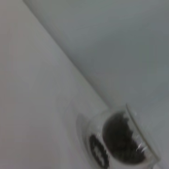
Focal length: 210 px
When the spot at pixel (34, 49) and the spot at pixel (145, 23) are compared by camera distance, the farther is the spot at pixel (145, 23).
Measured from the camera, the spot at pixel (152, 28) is 480 millimeters away.
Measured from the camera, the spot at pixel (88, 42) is 489 millimeters away.
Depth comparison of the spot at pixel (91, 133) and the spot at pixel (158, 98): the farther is the spot at pixel (158, 98).
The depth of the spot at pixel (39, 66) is 306 millimeters.
